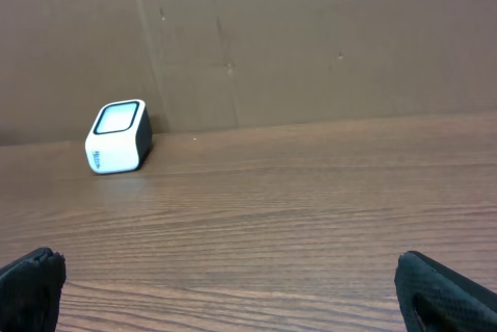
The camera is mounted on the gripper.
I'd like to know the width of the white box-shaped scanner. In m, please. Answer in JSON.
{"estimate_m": 0.112}
